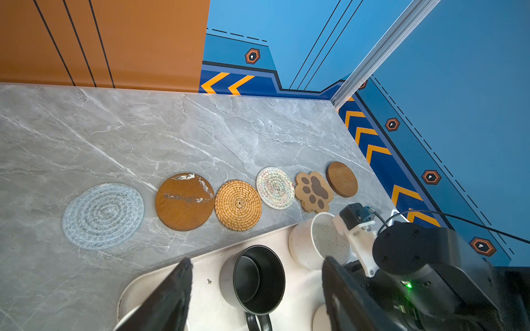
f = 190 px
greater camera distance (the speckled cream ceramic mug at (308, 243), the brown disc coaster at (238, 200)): brown disc coaster
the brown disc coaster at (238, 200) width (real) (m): 0.105
